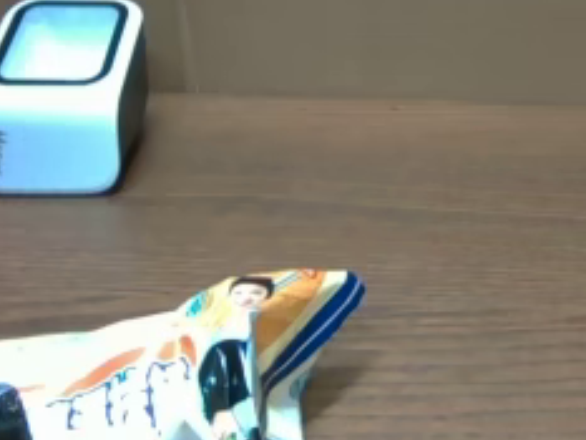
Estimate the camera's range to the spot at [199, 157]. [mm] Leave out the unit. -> 560
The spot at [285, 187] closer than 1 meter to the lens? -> Yes.
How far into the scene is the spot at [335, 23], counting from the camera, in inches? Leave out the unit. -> 24.0
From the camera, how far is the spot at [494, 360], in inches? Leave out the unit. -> 14.7
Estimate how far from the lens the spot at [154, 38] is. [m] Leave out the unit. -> 0.638
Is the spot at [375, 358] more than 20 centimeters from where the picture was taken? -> Yes.
